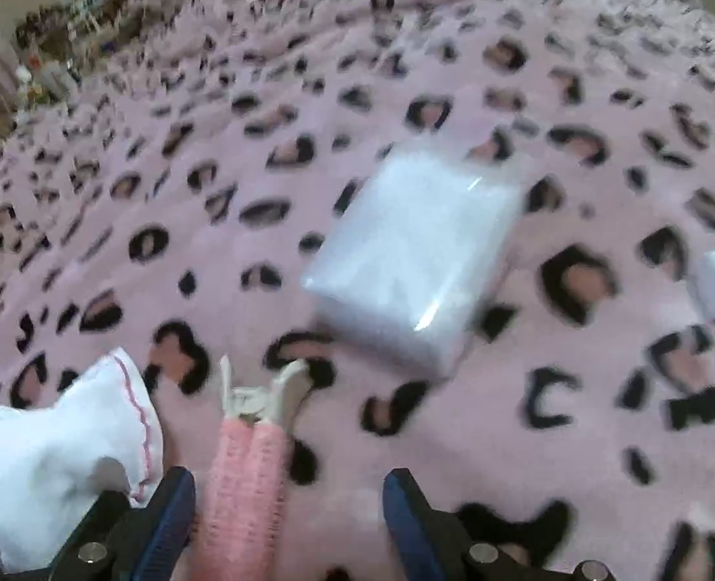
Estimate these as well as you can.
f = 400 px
1. Pick the farther one: the spot at (x=217, y=152) or the spot at (x=373, y=206). Tell me briefly.
I'd go with the spot at (x=217, y=152).
2. Find the real distance, not the image one, between the spot at (x=551, y=78) and the spot at (x=34, y=234). A rough figure will do. Tell me briefly.
Straight line: 45 centimetres.
3. What distance separates the blanket near (x=554, y=503) from the camera? A rough figure will do. Tell me briefly.
Somewhere near 10 centimetres.
